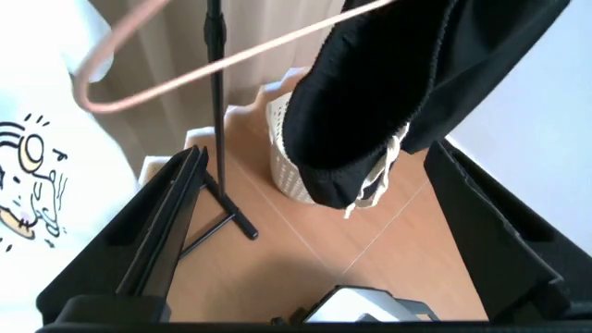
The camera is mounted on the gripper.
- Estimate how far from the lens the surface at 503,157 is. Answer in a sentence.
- Seen from the camera, the surface at 503,157 lies at a depth of 1192 mm.
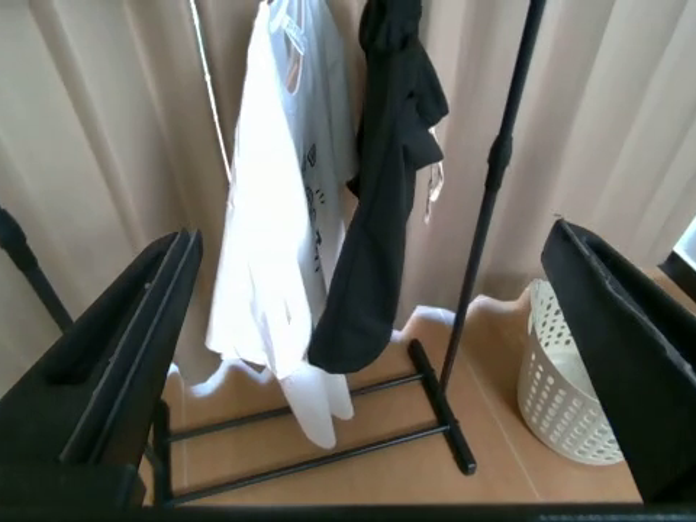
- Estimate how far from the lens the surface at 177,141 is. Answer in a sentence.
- Seen from the camera, the surface at 177,141 lies at a depth of 889 mm.
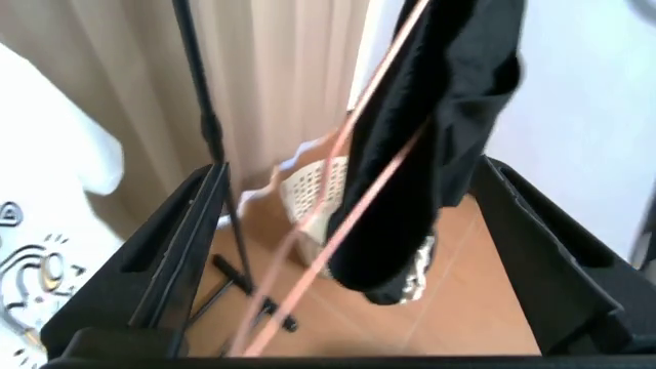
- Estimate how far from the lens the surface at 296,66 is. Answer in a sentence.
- Seen from the camera, the surface at 296,66 lies at a depth of 1050 mm.
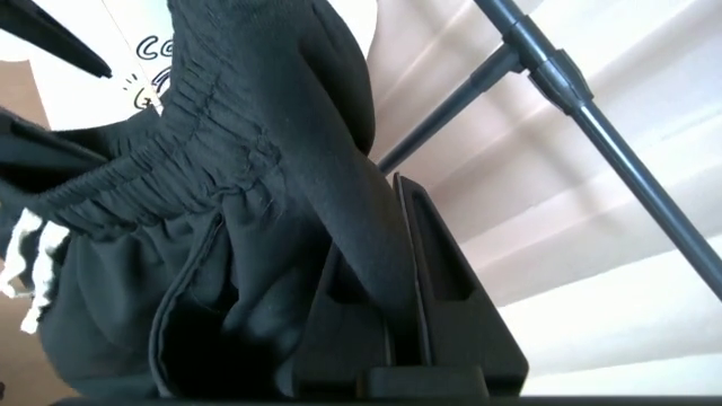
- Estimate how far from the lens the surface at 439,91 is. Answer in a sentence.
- Seen from the camera, the surface at 439,91 lies at a depth of 651 mm.
